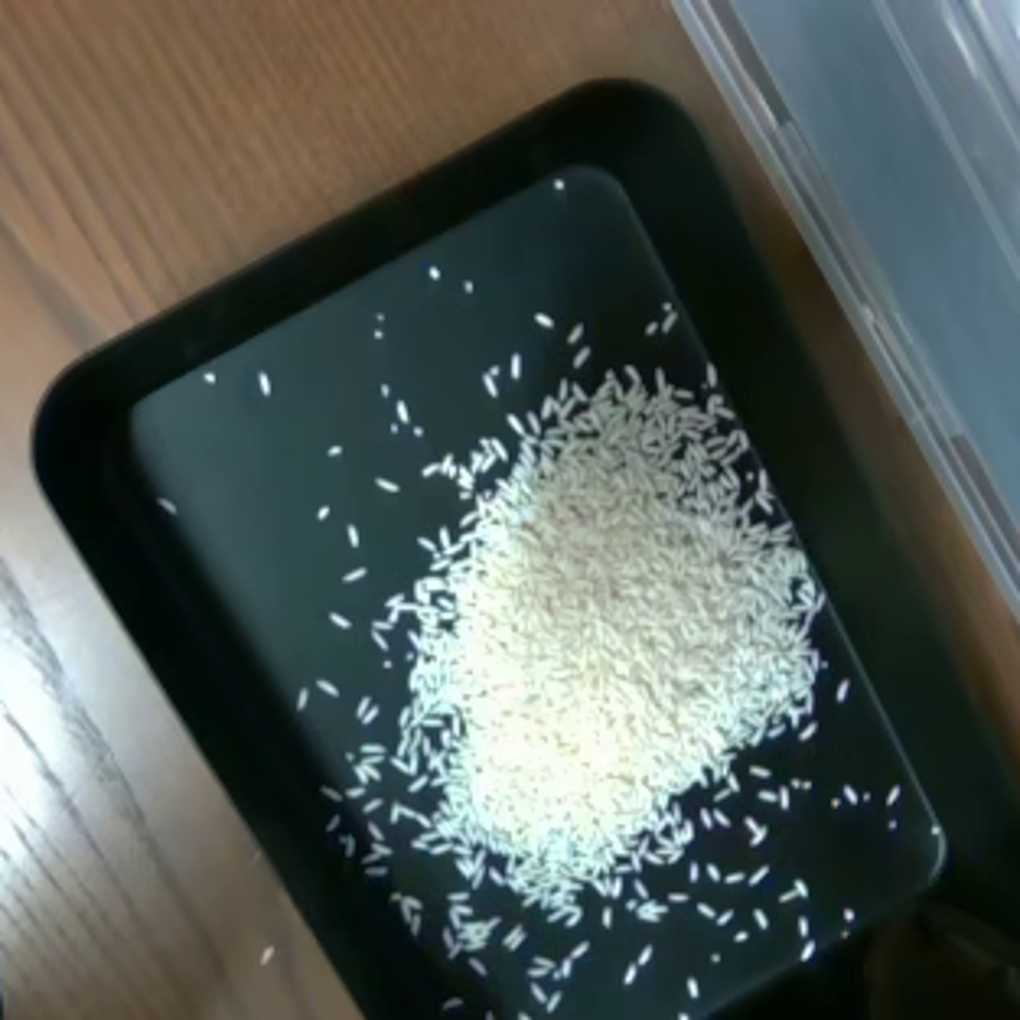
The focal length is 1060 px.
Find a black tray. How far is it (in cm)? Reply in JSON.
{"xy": [575, 216], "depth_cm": 30.0}
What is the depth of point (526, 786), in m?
0.317
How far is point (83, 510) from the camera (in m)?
0.286
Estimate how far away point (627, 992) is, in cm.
32.8
